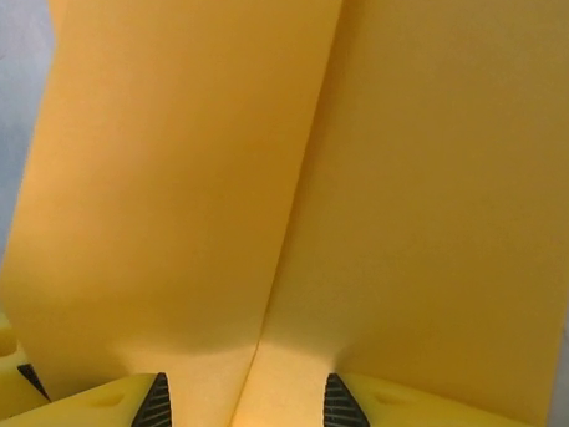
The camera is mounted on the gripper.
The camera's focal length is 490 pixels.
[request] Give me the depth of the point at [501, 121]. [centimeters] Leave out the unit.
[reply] 6
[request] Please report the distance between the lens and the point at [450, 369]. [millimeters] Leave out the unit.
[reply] 79
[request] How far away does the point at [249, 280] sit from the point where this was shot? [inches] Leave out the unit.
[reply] 4
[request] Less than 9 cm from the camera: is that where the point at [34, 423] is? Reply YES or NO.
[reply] YES
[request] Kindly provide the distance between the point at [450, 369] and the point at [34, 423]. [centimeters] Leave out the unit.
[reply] 6
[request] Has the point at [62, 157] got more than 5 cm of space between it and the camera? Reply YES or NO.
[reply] YES
